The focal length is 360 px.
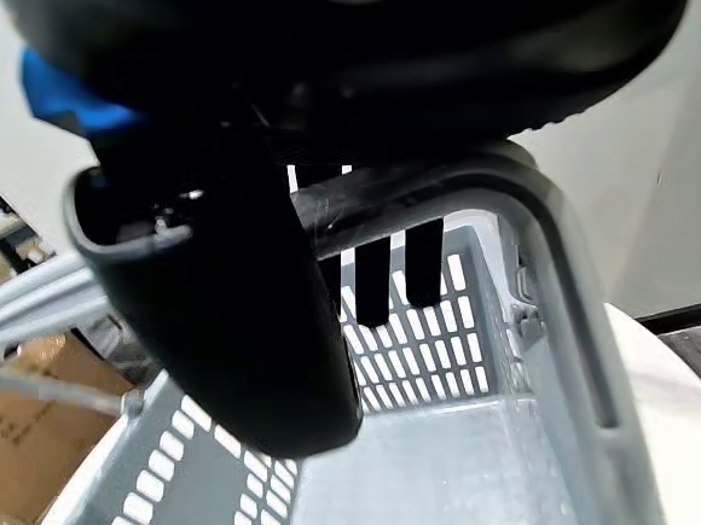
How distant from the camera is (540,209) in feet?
0.227

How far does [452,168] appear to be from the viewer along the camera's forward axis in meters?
0.070

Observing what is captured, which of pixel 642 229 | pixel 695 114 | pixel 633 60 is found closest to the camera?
pixel 633 60

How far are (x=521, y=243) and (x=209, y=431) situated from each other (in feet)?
0.928

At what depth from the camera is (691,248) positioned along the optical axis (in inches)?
25.07

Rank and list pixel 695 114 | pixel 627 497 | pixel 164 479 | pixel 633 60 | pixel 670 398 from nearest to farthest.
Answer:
pixel 633 60
pixel 627 497
pixel 164 479
pixel 670 398
pixel 695 114

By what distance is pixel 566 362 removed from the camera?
0.079 m

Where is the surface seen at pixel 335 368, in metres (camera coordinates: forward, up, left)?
(0.073, -0.021, 0.003)

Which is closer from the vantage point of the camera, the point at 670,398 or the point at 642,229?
the point at 670,398

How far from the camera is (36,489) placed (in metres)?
1.017

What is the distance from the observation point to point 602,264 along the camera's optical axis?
668 mm

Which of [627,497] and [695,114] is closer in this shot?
[627,497]

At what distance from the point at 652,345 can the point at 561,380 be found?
1.162 feet

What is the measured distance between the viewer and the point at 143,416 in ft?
0.781

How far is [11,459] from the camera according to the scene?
99.0 centimetres

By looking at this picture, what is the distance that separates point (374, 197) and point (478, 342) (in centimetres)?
27.7

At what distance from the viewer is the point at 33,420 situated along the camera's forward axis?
3.466 ft

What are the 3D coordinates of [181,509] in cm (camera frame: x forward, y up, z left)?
(24.2, -17.0, 11.6)

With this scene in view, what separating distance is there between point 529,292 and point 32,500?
1491 millimetres

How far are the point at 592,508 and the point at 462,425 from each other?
29.4cm

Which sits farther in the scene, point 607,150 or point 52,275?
point 607,150

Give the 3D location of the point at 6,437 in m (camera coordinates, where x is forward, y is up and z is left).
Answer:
(0.993, -0.497, 0.975)
